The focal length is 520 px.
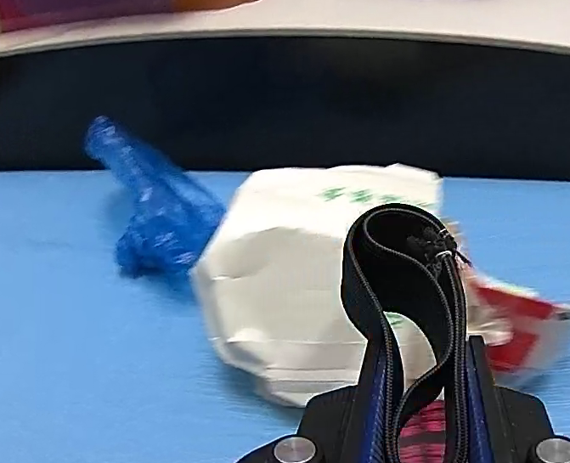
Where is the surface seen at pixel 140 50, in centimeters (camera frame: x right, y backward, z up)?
(-10.0, -32.1, 11.4)

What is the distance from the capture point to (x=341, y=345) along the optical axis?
0.20 m

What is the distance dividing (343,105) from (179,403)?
20.0cm

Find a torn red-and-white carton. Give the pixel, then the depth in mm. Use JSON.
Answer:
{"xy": [521, 330], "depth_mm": 187}

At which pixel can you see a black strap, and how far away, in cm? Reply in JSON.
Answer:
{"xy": [405, 288], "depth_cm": 12.7}

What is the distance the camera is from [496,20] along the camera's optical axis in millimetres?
299

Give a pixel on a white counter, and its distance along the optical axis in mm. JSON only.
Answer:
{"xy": [299, 25], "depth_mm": 299}

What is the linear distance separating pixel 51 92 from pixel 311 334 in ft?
0.91

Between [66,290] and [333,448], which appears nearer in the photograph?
[333,448]

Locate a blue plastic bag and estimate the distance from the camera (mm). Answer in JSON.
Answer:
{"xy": [150, 207], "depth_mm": 260}

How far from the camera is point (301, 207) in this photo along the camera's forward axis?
21.5 cm

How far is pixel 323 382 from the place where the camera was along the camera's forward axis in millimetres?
202

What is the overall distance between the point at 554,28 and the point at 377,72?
0.403 feet

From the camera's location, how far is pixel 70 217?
34.2cm

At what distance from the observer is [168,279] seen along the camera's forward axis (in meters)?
0.29

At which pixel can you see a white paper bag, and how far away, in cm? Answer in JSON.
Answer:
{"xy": [299, 296], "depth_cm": 20.2}

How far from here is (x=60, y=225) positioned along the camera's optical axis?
0.34 meters

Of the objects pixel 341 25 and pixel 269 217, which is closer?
pixel 269 217

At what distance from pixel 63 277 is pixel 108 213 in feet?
0.19

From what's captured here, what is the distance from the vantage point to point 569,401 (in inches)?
8.03

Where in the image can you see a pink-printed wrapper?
(422, 432)

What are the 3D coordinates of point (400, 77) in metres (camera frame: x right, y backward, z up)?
(0.067, -0.301, 0.093)

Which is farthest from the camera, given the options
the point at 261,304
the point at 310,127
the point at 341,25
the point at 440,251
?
the point at 310,127
